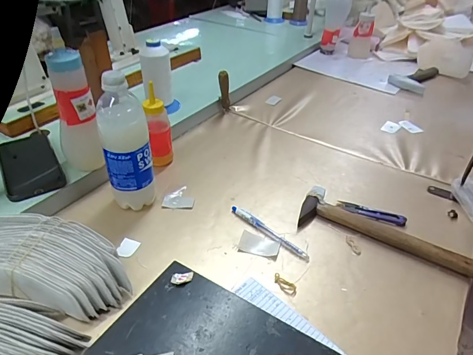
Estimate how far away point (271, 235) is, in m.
0.504
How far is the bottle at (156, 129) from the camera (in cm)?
60.1
